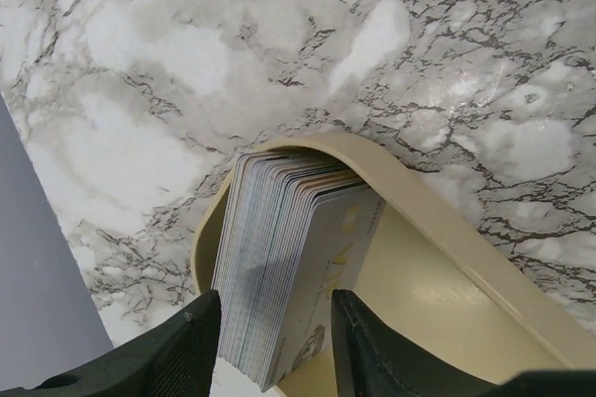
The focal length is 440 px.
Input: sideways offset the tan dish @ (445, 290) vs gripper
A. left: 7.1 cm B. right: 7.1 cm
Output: B
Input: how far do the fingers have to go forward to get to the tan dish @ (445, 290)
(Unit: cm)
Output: 2.2 cm
